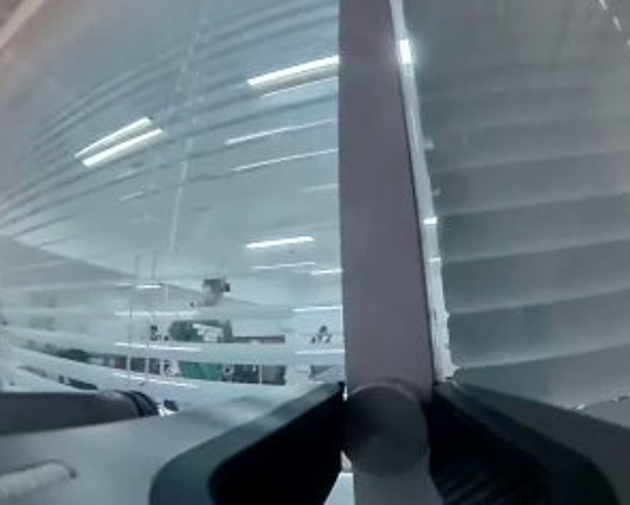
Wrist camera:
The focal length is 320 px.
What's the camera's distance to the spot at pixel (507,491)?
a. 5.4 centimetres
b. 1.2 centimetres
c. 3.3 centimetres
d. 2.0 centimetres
a
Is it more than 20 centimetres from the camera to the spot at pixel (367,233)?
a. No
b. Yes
a
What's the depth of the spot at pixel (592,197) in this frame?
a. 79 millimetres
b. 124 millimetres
b
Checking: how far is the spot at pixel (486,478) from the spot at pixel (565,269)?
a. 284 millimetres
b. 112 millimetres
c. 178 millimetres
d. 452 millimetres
b
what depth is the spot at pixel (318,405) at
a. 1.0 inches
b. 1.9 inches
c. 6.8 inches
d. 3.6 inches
d
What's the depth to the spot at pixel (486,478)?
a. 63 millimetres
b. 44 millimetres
a
